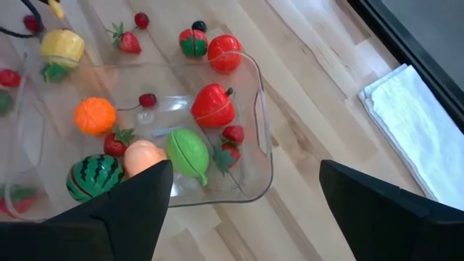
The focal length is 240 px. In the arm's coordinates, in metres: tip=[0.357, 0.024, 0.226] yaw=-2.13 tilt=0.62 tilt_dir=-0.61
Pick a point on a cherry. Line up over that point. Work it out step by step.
Cherry: pixel (148, 100)
Going straight down, the gripper lands at: (231, 186)
Error right in the picture ≈ -0.120 m
Error up in the picture ≈ 0.118 m
Picture right, in the arm's axes = (cos(yaw), sin(yaw)) = (cos(-2.13), sin(-2.13)) = (-0.531, -0.848)
Picture up, in the arm's axes = (-sin(yaw), cos(yaw)) = (0.848, -0.531)
Move = error right * picture right + error up * picture up = -0.120 * (-0.531, -0.848) + 0.118 * (0.848, -0.531) = (0.164, 0.039) m
New position = tip + move = (0.357, 0.024) + (0.164, 0.039) = (0.521, 0.063) m
Length of the move = sqrt(0.164^2 + 0.039^2) = 0.169 m
Already lined up (within 0.02 m)? 0.169 >= 0.02, so no
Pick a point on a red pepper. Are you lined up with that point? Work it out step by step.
Red pepper: pixel (214, 105)
Going straight down, the gripper lands at: (231, 186)
Error right in the picture ≈ -0.025 m
Error up in the picture ≈ 0.101 m
Picture right, in the arm's axes = (cos(yaw), sin(yaw)) = (cos(-2.13), sin(-2.13)) = (-0.531, -0.848)
Picture up, in the arm's axes = (-sin(yaw), cos(yaw)) = (0.848, -0.531)
Move = error right * picture right + error up * picture up = -0.025 * (-0.531, -0.848) + 0.101 * (0.848, -0.531) = (0.099, -0.032) m
New position = tip + move = (0.357, 0.024) + (0.099, -0.032) = (0.456, -0.008) m
Length of the move = sqrt(0.099^2 + (-0.032)^2) = 0.104 m
Lined up (within 0.02 m)? 0.104 >= 0.02, so no
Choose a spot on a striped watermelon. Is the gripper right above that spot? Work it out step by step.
Striped watermelon: pixel (93, 177)
Going straight down, the gripper lands at: (231, 186)
Error right in the picture ≈ -0.159 m
Error up in the picture ≈ 0.005 m
Picture right, in the arm's axes = (cos(yaw), sin(yaw)) = (cos(-2.13), sin(-2.13)) = (-0.531, -0.848)
Picture up, in the arm's axes = (-sin(yaw), cos(yaw)) = (0.848, -0.531)
Move = error right * picture right + error up * picture up = -0.159 * (-0.531, -0.848) + 0.005 * (0.848, -0.531) = (0.089, 0.132) m
New position = tip + move = (0.357, 0.024) + (0.089, 0.132) = (0.446, 0.156) m
Length of the move = sqrt(0.089^2 + 0.132^2) = 0.159 m
Lined up (within 0.02 m)? 0.159 >= 0.02, so no
